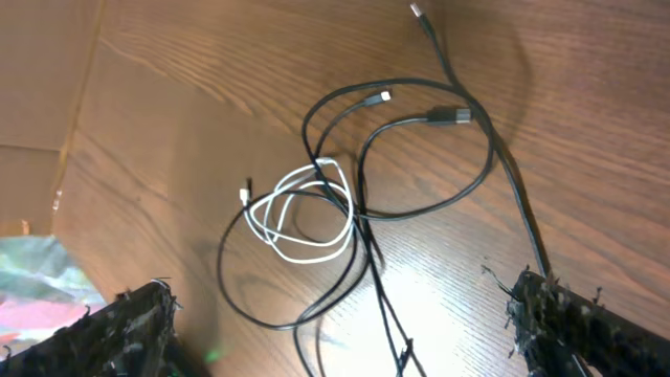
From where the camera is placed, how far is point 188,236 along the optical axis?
52.7 centimetres

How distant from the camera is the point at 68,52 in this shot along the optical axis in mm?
693

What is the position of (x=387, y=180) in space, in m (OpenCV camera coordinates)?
(0.058, -0.007, 0.356)

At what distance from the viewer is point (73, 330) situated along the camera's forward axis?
65 mm

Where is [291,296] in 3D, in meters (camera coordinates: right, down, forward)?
(-0.050, 0.135, 0.417)

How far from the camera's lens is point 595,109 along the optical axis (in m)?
0.27

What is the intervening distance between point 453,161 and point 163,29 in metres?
0.54

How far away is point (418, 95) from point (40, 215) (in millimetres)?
903

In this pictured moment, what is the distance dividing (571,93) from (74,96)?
0.90 m

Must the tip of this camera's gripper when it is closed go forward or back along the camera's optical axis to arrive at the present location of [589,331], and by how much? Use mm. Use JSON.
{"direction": "back", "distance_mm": 28}

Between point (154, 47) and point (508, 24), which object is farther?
point (154, 47)

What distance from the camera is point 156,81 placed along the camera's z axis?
1.929 feet

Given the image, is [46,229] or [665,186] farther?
[46,229]

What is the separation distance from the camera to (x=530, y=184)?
0.941ft

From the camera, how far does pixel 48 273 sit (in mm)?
869

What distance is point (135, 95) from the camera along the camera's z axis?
2.039 feet

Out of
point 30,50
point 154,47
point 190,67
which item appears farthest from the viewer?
point 30,50

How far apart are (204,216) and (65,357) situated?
471 mm

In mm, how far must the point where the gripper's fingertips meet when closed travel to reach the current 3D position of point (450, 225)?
252

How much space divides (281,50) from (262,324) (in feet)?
1.16

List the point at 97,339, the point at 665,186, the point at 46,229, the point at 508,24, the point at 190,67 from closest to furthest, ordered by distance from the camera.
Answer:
1. the point at 97,339
2. the point at 665,186
3. the point at 508,24
4. the point at 190,67
5. the point at 46,229

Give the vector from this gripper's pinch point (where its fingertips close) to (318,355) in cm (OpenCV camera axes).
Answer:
(-1.5, 16.1, 29.8)

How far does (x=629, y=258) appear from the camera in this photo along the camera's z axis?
251 millimetres

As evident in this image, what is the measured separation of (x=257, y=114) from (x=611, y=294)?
41.4 centimetres

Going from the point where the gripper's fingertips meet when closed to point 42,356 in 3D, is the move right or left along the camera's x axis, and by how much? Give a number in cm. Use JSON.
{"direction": "left", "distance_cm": 4.9}

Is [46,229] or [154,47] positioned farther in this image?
[46,229]

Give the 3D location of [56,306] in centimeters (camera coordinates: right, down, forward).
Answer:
(-75.6, 32.7, 92.1)
